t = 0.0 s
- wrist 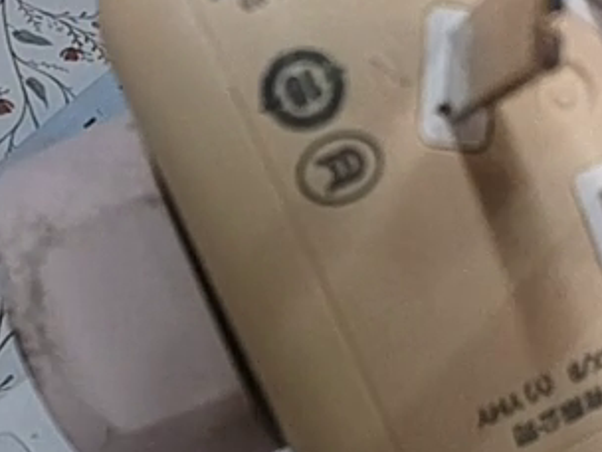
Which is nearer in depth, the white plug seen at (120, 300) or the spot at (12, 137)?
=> The white plug seen at (120, 300)
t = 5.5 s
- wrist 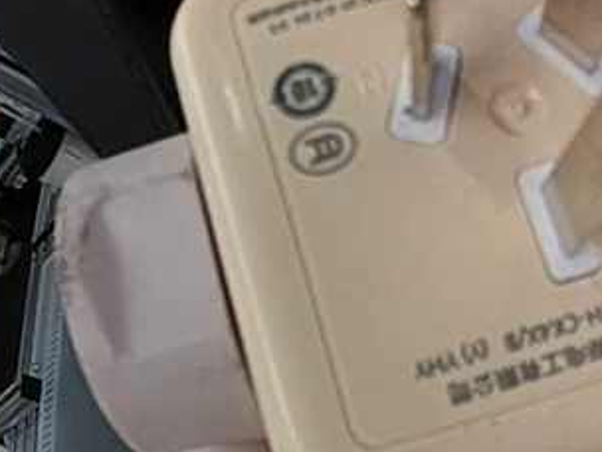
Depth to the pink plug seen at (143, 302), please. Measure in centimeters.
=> 6.1 cm
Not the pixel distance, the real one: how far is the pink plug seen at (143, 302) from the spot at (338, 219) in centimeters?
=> 2.0 cm
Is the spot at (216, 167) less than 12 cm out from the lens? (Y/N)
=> Y
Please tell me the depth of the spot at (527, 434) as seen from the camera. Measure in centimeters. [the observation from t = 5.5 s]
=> 5.0 cm
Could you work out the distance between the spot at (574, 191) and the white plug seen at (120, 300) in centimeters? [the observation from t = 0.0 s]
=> 3.7 cm
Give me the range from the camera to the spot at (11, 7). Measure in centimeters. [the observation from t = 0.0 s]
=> 35.6 cm
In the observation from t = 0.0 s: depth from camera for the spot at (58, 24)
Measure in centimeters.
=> 35.8 cm
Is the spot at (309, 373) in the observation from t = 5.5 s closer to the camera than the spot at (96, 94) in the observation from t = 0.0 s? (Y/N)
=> Y
